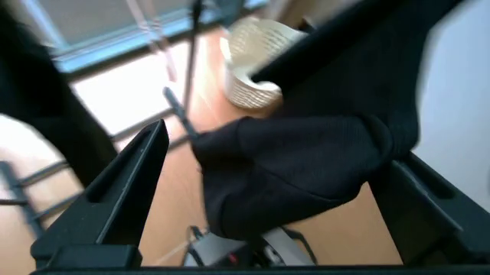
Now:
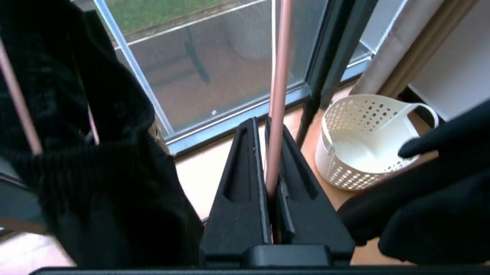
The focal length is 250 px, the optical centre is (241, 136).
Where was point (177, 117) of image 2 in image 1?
[72, 29]
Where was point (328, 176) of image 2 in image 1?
[232, 97]
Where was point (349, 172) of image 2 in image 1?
[248, 91]
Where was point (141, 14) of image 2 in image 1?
out of view
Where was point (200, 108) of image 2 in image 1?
[98, 22]
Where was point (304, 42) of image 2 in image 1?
out of view
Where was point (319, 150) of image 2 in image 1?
[224, 73]
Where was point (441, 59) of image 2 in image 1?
out of view
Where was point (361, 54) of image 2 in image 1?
out of view
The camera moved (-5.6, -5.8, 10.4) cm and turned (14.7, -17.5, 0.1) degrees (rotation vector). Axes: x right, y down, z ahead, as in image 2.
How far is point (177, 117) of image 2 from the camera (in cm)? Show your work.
In image 1: (72, 29)
Lens distortion: small
With the camera's turn undone = (72, 29) rotated by (-14.7, 17.5, -0.1) degrees = (174, 108)
Shift in y = 108 − 117 = -9 px, too small to triangulate
Depth by eye ≈ 120.1 cm
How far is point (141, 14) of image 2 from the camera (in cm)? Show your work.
In image 1: out of view, so can't triangulate
Depth by eye ≈ 75.9 cm
